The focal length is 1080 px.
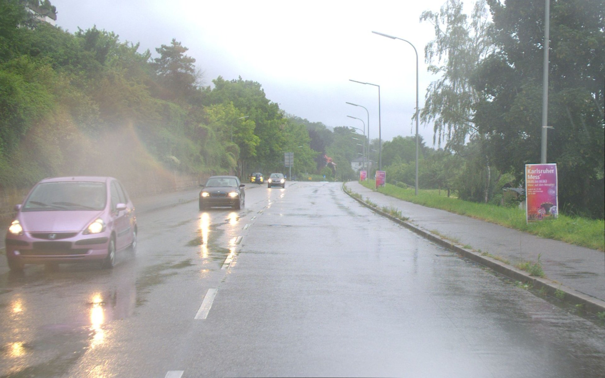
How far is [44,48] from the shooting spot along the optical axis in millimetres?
45818

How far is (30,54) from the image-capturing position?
44836 millimetres

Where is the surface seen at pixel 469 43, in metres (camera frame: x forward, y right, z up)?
(74.54, 11.65, 9.73)

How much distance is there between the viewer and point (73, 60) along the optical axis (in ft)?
153

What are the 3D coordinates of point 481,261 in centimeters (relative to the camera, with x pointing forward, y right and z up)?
(2018, 337, -141)

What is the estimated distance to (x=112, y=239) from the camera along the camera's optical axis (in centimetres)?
1754

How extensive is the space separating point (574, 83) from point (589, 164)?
3.24 m

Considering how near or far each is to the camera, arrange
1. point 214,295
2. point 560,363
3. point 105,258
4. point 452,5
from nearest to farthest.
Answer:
point 560,363 → point 214,295 → point 105,258 → point 452,5

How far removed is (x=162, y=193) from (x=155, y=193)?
2.12 meters

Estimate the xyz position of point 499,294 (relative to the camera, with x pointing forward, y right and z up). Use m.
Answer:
(14.06, 2.59, -1.41)

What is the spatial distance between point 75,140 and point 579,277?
27.8 meters

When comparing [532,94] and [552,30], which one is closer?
[532,94]

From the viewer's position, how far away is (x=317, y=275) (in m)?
16.6

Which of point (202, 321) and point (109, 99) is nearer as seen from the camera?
point (202, 321)

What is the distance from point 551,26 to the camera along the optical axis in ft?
143

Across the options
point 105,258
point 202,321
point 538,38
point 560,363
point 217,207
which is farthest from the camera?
point 217,207

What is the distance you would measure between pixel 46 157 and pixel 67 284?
19.8m

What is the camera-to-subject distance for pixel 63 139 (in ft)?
129

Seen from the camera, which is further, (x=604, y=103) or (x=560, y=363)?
(x=604, y=103)

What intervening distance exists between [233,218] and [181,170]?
99.0 feet

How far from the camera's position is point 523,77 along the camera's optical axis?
44158mm

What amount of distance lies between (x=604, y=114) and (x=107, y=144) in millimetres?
20143

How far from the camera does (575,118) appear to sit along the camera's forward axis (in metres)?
41.2
